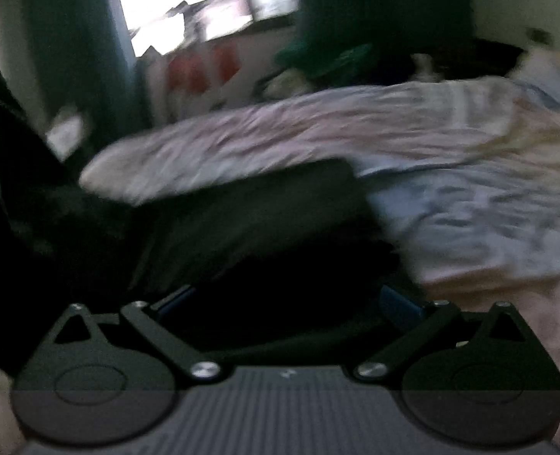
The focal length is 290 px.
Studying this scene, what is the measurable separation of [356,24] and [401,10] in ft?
1.004

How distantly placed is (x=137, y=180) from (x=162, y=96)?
84.3 centimetres

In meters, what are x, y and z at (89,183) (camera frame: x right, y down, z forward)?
(-0.428, -0.096, 0.533)

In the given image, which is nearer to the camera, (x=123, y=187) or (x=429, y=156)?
(x=429, y=156)

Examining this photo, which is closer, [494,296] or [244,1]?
[494,296]

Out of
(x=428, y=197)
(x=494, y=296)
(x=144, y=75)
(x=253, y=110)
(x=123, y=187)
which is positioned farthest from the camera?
(x=144, y=75)

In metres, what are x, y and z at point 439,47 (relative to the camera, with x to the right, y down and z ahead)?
(0.962, -1.097, 1.280)

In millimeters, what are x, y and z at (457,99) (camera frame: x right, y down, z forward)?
(415, -301, 529)

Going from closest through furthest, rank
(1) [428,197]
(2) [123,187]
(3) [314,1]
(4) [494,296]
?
1. (4) [494,296]
2. (1) [428,197]
3. (2) [123,187]
4. (3) [314,1]

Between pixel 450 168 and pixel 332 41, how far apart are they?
1.403 m

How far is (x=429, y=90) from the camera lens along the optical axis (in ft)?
1.883

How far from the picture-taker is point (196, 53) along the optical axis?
1125mm

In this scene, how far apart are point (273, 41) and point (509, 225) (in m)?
1.706

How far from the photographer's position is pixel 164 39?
1540mm

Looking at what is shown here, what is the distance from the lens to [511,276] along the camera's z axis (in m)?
0.189

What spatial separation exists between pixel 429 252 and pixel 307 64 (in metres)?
1.404

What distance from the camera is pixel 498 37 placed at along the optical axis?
108.1cm

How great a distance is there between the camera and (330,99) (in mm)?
588

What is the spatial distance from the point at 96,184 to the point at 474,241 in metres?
0.661

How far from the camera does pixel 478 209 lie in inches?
10.35

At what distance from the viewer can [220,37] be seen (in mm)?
1528

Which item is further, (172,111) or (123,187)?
(172,111)

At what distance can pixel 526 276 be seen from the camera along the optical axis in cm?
18.4
